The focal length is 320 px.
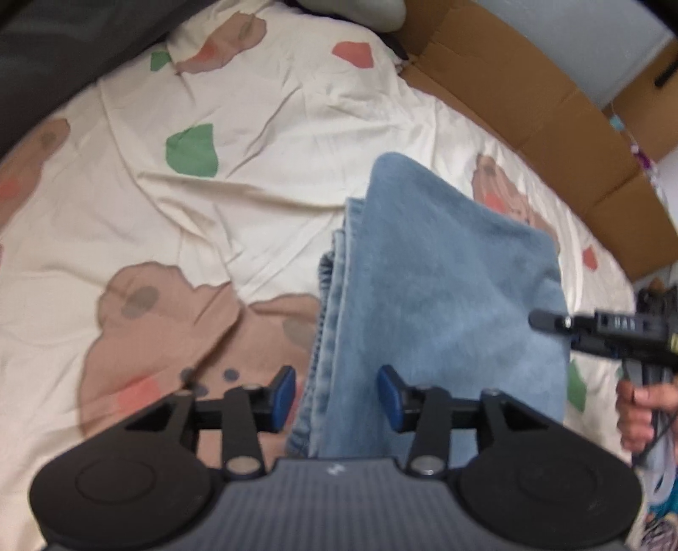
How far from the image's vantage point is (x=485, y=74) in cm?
47.0

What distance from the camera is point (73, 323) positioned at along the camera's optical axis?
0.570 ft

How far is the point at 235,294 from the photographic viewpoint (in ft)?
0.739

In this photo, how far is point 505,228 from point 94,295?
0.344m

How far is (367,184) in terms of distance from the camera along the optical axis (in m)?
0.308

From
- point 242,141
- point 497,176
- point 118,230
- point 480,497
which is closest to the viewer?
point 480,497

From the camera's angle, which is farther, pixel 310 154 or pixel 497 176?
pixel 497 176

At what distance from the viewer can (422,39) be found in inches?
19.18

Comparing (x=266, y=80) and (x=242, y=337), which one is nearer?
(x=242, y=337)

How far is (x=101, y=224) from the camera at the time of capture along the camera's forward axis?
0.667 ft

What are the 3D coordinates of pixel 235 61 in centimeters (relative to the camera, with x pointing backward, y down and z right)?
(-30.4, -30.5, -13.0)

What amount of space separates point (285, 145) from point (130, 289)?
0.206 m

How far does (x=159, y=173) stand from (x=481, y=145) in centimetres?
46.9

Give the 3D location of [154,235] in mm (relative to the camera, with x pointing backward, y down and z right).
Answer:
(-217, -49, -145)

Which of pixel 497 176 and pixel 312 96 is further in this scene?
pixel 497 176

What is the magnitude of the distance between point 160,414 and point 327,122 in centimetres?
34.0

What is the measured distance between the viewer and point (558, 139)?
463 millimetres

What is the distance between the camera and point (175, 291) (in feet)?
0.691

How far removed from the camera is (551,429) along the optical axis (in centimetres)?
6.5

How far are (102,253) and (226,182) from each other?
12.2 cm

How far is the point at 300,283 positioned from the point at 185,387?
0.120m

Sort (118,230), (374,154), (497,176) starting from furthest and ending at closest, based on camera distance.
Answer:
1. (497,176)
2. (374,154)
3. (118,230)

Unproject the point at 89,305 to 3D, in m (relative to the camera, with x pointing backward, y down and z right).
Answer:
(-0.184, 0.007, -0.187)
